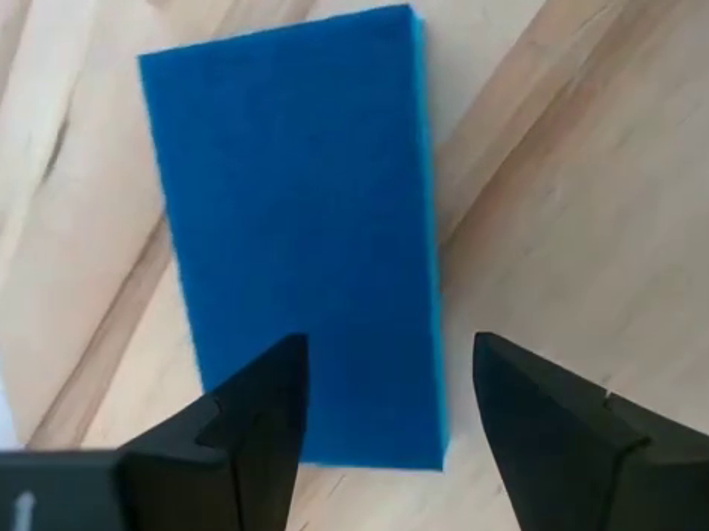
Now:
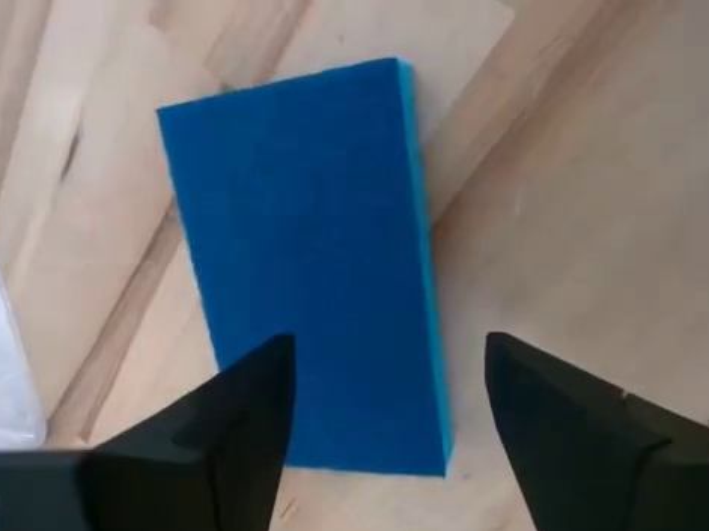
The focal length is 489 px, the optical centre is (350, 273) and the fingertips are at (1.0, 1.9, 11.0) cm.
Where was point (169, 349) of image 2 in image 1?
[160, 372]
